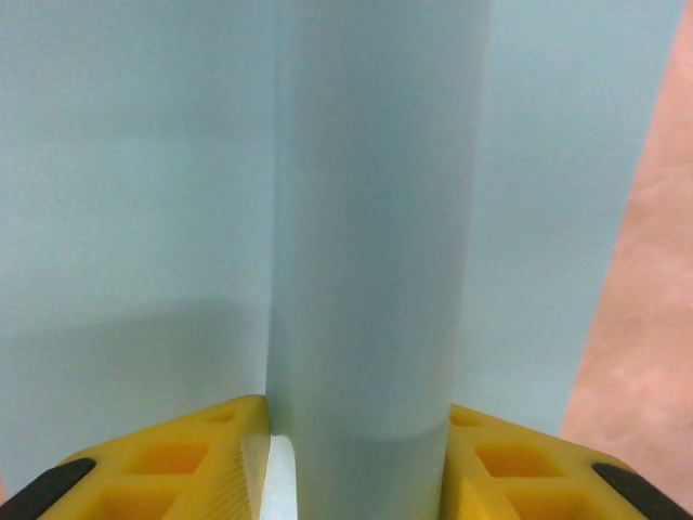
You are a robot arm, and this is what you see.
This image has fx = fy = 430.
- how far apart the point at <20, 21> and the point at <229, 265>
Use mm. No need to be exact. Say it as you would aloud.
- Fifty-three millimetres.
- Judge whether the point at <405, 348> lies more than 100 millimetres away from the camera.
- No.
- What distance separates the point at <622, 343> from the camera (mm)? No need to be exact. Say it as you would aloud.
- One hundred thirteen millimetres.
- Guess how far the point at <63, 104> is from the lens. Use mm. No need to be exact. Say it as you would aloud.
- Seventy-three millimetres.
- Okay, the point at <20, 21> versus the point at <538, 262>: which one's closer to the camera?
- The point at <20, 21>.
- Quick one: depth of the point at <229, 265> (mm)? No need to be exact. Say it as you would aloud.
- Eighty-seven millimetres.
